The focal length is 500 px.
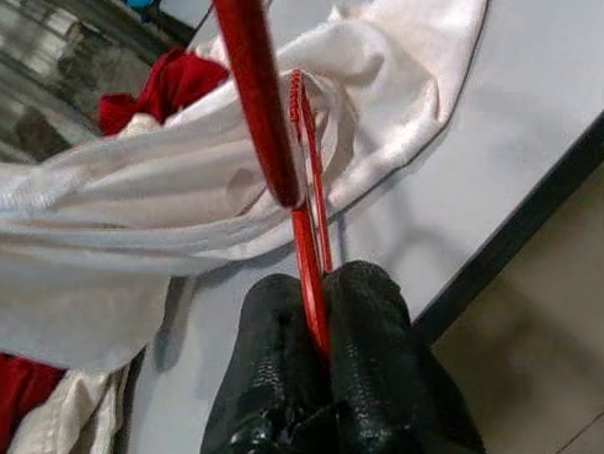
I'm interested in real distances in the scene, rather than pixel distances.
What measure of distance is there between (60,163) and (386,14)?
199 mm

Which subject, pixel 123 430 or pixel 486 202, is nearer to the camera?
pixel 486 202

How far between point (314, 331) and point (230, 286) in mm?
235

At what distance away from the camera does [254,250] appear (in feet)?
0.849

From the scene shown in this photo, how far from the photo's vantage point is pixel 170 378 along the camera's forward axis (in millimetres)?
309

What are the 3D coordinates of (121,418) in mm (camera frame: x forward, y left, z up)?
(327, 123, -130)

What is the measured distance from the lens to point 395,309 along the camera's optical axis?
0.075 m

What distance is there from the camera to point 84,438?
32.7 cm

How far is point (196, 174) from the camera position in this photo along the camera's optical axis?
249mm

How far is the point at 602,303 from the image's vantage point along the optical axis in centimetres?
84.5

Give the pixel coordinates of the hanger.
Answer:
(261, 102)

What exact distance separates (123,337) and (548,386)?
31.39 inches

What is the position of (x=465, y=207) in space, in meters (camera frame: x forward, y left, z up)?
(0.199, -0.065, 0.008)

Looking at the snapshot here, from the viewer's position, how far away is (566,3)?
214mm

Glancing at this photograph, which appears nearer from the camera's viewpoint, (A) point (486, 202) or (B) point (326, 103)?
(A) point (486, 202)

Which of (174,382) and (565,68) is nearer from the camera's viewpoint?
(565,68)

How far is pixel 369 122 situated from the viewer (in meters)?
0.251

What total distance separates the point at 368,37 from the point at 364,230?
0.093 m
